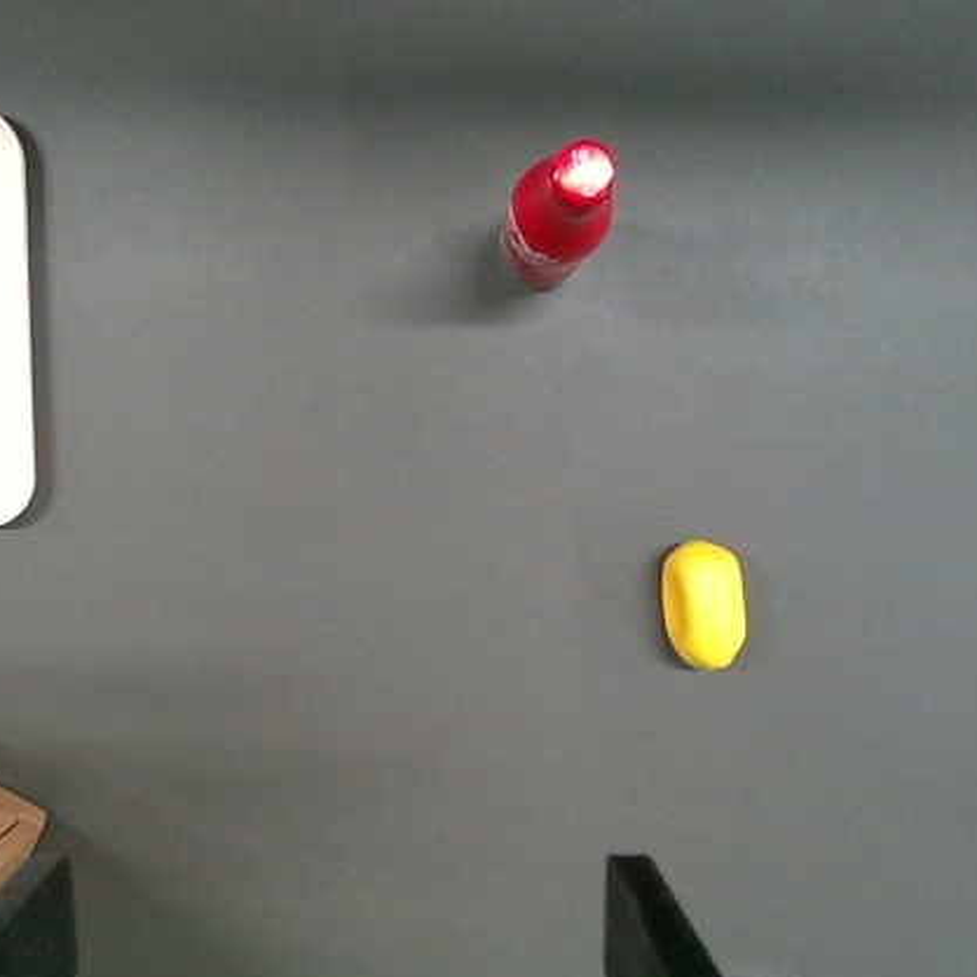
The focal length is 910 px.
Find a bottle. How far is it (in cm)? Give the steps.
Pixel: (558, 216)
Edge pixels: (524, 175), (596, 246)
Span in the image = √((596 - 524)² + (246 - 175)²) = 101 px
True span ≈ 5.0 cm
Distance = focal length × true span / span in the image = 910 × 5.0 / 101 = 45.0 cm
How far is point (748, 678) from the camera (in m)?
0.59
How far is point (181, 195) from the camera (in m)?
0.56
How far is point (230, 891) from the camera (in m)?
0.64
